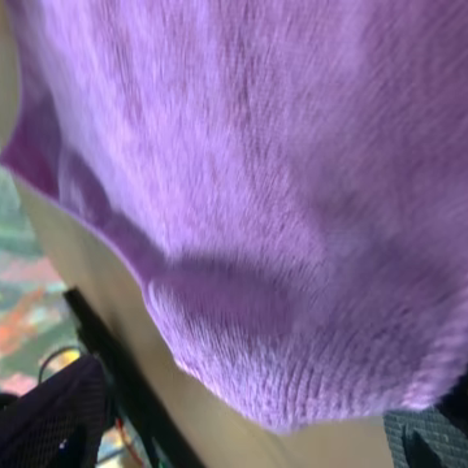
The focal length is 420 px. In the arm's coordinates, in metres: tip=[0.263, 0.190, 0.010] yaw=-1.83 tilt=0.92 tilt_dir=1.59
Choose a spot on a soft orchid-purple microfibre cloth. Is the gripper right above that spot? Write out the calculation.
Soft orchid-purple microfibre cloth: pixel (307, 150)
Spot straight below the gripper: (270, 366)
Gap right in the picture ≈ -0.011 m (measured parallel to the ground, though from here the point appears right of the landing spot)
Gap up in the picture ≈ 0.046 m
Picture right, in the arm's axes = (cos(yaw), sin(yaw)) = (cos(-1.83), sin(-1.83)) = (-0.256, -0.967)
Picture up, in the arm's axes = (-sin(yaw), cos(yaw)) = (0.967, -0.256)
Move = gap right × picture right + gap up × picture up = -0.011 × (-0.256, -0.967) + 0.046 × (0.967, -0.256) = (0.047, -0.001) m
Goal = tip + move = (0.263, 0.190) + (0.047, -0.001) = (0.310, 0.189) m
Distance to move = √(0.047² + (-0.001)²) = 0.047 m
Lined up (within 0.02 m)? 0.047 ≥ 0.02, so no
